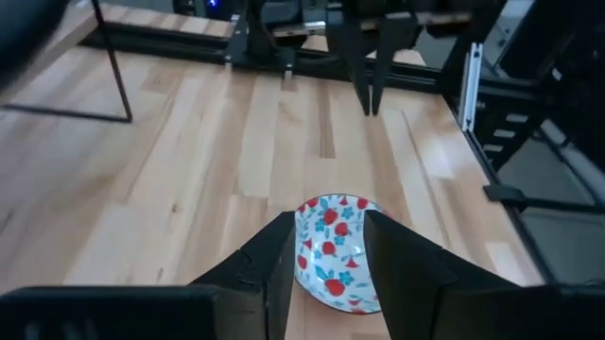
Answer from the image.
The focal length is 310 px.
The spot at pixel <260, 164> is at a depth of 40.4 cm.
The spot at pixel <232, 246> has a depth from the camera of 31.9 cm.
In this photo, of the spot at pixel <379, 277> and the spot at pixel <448, 145>, the one closer to the camera is the spot at pixel <379, 277>.
